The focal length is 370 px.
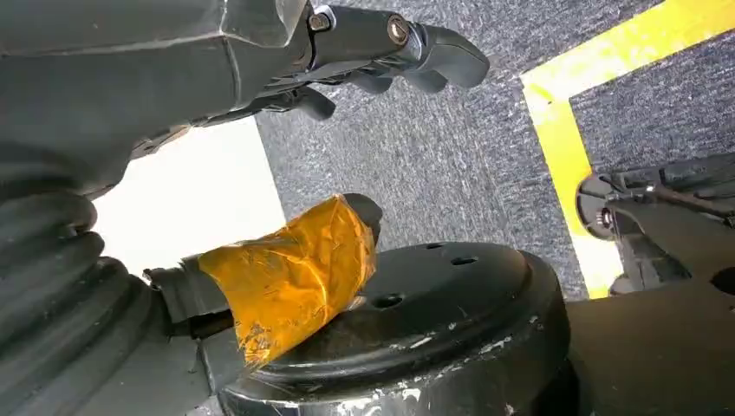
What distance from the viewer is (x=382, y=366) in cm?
8.4

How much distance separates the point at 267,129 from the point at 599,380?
1329 mm

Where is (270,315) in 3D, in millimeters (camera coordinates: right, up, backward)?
(-25, -26, -90)

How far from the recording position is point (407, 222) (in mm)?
917

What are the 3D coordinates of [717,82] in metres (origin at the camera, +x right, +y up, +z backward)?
(0.407, 0.151, -0.436)

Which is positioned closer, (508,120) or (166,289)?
(166,289)

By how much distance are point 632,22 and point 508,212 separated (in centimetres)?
34.4

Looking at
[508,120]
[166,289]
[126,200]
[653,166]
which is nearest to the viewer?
[166,289]

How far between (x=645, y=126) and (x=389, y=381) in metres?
0.576

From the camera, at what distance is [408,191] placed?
0.882m

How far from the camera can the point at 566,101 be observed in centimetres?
56.6

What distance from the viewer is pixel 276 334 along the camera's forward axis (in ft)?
0.298

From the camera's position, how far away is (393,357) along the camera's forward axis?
8.4cm

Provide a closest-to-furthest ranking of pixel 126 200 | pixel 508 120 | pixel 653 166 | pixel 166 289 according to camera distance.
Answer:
pixel 166 289, pixel 653 166, pixel 508 120, pixel 126 200

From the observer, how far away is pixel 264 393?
0.295 feet

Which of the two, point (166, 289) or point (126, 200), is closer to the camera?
point (166, 289)

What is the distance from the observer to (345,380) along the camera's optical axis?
0.274ft

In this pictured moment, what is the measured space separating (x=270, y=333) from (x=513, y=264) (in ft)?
0.245

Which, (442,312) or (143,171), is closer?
(442,312)

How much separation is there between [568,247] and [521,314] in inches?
24.23

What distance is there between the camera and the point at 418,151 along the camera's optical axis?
2.705 ft

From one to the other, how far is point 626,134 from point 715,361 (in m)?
0.498

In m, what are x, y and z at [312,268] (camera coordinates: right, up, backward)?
(-0.016, -0.015, -0.097)
